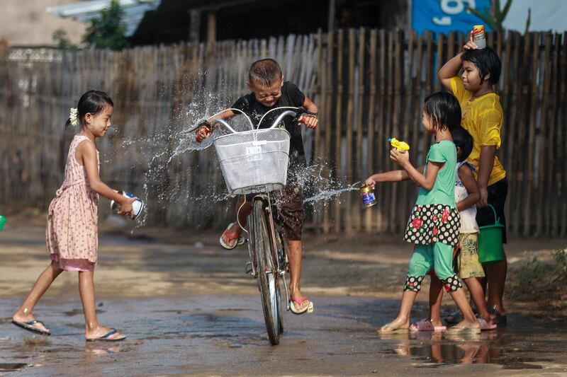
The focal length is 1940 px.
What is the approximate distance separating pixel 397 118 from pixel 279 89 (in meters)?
12.5

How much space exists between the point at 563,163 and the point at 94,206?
12.2 meters

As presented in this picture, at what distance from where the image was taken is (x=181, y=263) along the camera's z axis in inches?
862

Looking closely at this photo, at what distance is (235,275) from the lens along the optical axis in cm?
1990

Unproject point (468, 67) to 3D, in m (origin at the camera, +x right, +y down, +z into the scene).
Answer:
(1.27, -0.84, 13.39)

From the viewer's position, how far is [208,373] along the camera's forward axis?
33.8 ft

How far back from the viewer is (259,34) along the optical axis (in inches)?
1651

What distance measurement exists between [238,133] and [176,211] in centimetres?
1732

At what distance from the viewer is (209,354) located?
1164cm

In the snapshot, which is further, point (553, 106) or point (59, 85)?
point (59, 85)

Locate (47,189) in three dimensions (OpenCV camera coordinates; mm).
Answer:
(-4234, 25, 34756)

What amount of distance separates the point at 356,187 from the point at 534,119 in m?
2.43

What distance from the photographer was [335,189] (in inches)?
967

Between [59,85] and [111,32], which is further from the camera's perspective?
[111,32]

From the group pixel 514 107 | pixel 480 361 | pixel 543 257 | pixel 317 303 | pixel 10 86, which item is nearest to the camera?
pixel 480 361

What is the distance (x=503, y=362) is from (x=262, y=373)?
1.41 meters

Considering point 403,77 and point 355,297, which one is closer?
point 355,297

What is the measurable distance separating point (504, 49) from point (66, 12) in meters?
20.0

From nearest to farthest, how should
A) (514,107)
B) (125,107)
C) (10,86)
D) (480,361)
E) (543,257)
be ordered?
(480,361) → (543,257) → (514,107) → (125,107) → (10,86)

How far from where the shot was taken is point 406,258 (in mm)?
21768

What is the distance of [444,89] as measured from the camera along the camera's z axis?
80.6 feet

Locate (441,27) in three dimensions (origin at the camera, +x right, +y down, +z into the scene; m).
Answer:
(2.56, -2.61, 31.38)

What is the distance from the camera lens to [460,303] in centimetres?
1282
